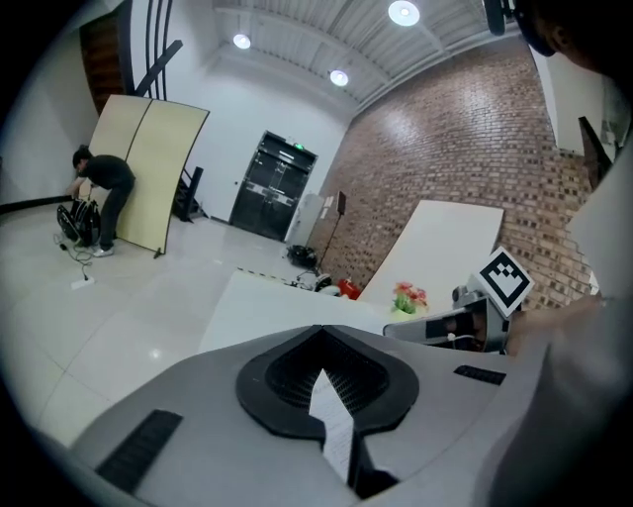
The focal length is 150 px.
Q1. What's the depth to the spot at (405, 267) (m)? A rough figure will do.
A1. About 1.29 metres.

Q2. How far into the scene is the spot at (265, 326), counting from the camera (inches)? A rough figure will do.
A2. The depth is 12 inches.

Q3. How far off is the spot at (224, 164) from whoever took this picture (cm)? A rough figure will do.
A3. Around 375 centimetres.

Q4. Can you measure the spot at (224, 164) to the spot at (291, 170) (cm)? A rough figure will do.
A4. Roughly 217 centimetres.

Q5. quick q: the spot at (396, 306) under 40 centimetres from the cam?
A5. No

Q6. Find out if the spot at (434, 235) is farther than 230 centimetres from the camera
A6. No

